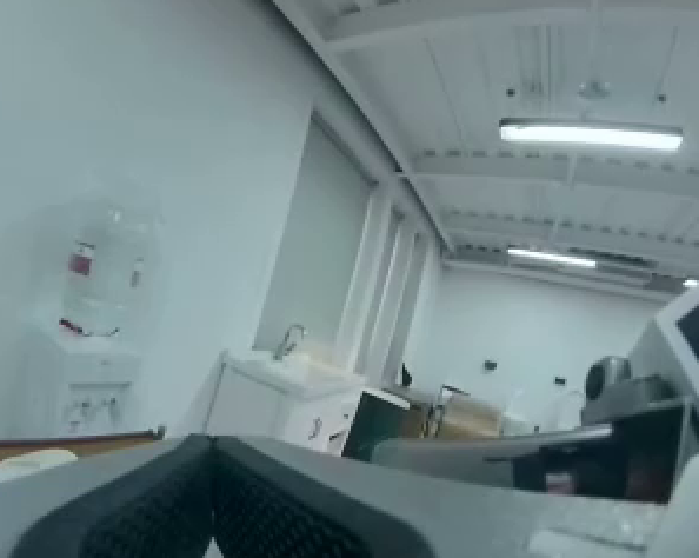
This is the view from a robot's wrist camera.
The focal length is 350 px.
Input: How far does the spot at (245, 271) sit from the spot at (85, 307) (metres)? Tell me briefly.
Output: They're about 1.07 m apart.
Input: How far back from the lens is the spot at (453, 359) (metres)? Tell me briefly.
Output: Close to 6.07 m.
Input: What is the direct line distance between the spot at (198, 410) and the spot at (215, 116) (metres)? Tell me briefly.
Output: They're about 1.56 m apart.
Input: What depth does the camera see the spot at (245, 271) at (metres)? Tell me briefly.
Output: Maybe 1.93 m.
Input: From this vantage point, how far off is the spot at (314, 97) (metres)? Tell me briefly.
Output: The camera is 2.35 m from the spot at (314, 97).
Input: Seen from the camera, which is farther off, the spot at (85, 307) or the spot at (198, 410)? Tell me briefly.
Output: The spot at (198, 410), it's more distant.
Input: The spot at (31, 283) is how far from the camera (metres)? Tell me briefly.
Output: Around 0.88 m.
